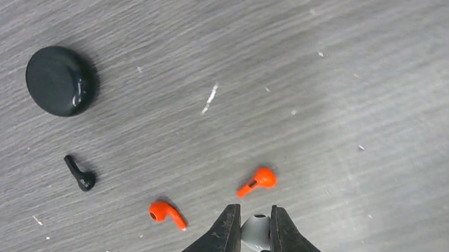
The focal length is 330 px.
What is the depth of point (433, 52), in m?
0.210
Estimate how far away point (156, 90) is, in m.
0.237
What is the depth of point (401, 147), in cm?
22.7
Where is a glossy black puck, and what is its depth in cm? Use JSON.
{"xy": [60, 78], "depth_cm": 22.2}
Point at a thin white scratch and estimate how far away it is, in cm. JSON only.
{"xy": [215, 87], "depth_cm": 23.2}
